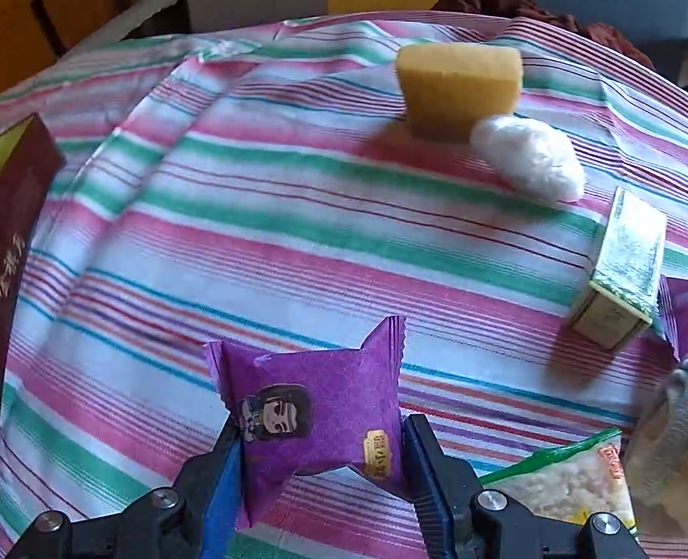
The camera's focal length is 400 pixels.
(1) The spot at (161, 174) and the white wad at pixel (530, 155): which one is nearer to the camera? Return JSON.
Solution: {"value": "white wad at pixel (530, 155)"}
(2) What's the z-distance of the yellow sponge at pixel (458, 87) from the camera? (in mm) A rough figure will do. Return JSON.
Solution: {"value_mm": 173}
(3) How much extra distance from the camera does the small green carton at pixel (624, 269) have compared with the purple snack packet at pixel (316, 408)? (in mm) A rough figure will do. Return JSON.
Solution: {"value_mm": 37}
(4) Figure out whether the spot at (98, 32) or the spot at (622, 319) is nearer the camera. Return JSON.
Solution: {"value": "spot at (622, 319)"}
